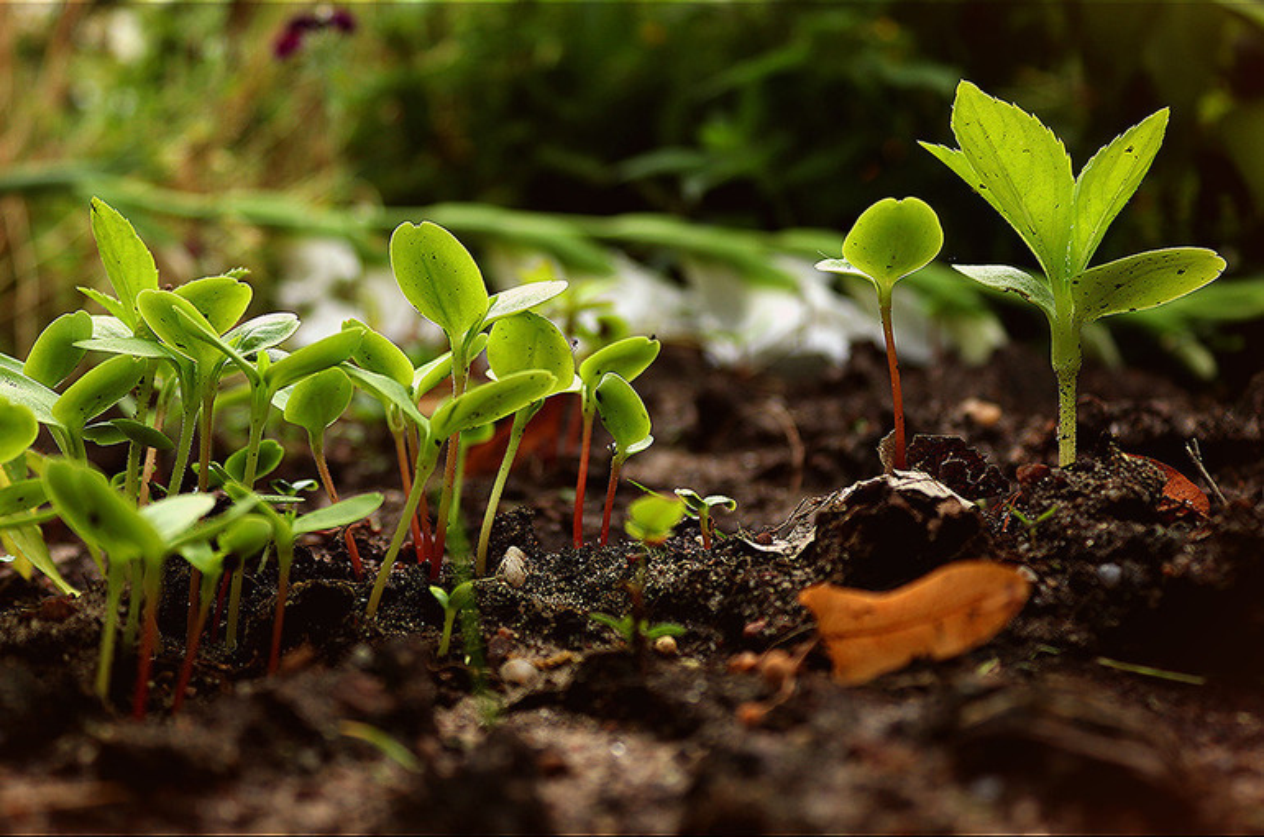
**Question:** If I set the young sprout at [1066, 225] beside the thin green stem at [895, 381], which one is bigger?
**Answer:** the young sprout

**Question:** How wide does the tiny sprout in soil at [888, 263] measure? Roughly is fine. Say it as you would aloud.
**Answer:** two centimetres

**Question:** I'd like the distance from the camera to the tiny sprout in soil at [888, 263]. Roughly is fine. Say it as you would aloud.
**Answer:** twenty-three centimetres

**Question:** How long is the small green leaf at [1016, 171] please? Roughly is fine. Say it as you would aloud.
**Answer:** three centimetres

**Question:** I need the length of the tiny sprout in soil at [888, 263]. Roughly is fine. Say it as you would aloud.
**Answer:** four centimetres

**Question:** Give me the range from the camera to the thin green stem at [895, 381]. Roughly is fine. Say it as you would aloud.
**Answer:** twenty-four centimetres

